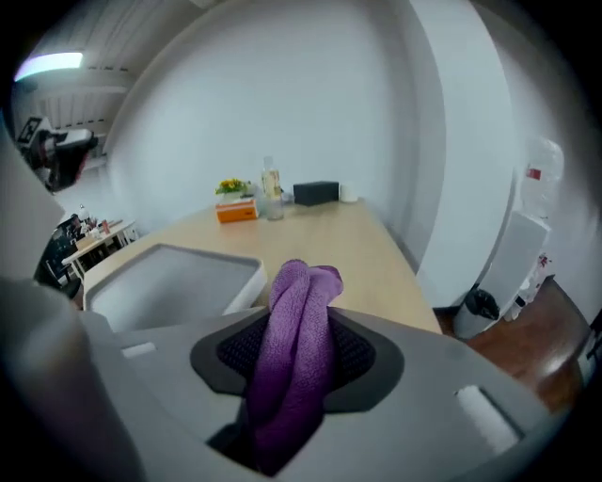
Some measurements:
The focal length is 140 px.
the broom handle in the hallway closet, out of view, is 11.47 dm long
Operator: How distant is the tray located at (x=175, y=279) from the surface at (x=198, y=168)?
Robot: about 1.197 m
Operator: If you measured straight from the surface at (x=336, y=212) to the cloth located at (x=298, y=329) with a ruler, what would you get?
Robot: about 0.501 m
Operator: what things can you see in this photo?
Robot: purple cloth, tray, tables, bottle, yellow flowers, orange box, black box, white cup, trash bin
Operator: What depth does the camera see the cloth located at (x=298, y=329) at?
Robot: about 0.081 m
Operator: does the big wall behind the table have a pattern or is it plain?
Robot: plain, no pattern
Operator: what's the real distance the surface at (x=227, y=224) to the surface at (x=212, y=214)
Robot: about 0.282 m
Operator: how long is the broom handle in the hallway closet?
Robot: the broom handle is 11.47 dm long.
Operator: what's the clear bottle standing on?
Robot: the clear bottle is standing on the light wooden table.
